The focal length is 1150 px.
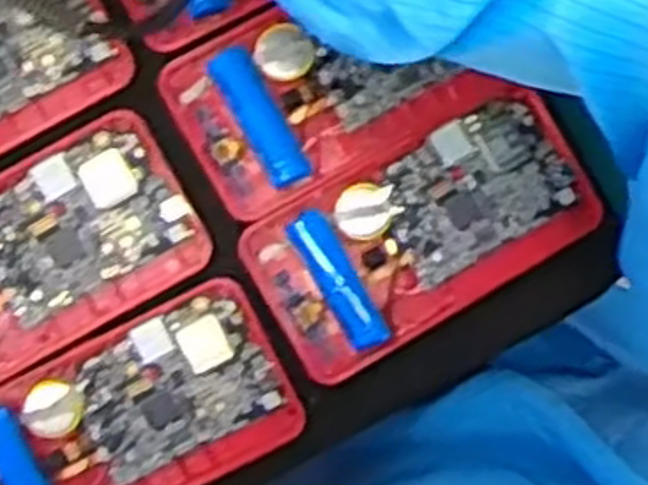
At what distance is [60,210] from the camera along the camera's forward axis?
406mm

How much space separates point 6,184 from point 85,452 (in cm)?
9.7

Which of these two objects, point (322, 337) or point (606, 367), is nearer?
point (322, 337)

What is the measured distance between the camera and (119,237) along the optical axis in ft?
1.34

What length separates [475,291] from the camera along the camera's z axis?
410 mm

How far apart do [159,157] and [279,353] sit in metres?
0.08

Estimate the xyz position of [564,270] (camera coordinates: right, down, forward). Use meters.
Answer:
(0.089, 0.010, 0.421)

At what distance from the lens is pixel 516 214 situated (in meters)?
0.41

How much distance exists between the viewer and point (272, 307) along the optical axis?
0.40 meters

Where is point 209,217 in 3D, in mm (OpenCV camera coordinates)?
(-40, -9, 404)

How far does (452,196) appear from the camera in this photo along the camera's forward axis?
41.2cm

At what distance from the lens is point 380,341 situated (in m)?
0.41

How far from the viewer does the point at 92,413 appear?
0.41 meters

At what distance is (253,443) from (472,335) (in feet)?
0.29

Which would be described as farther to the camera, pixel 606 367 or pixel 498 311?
pixel 606 367

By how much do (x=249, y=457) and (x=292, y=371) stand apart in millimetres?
34

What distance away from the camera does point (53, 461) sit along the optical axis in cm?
40.9

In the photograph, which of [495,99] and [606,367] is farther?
[606,367]

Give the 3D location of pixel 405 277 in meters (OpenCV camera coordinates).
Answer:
(0.029, 0.013, 0.408)

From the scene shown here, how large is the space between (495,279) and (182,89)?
0.426 feet

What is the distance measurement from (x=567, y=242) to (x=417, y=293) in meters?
0.06
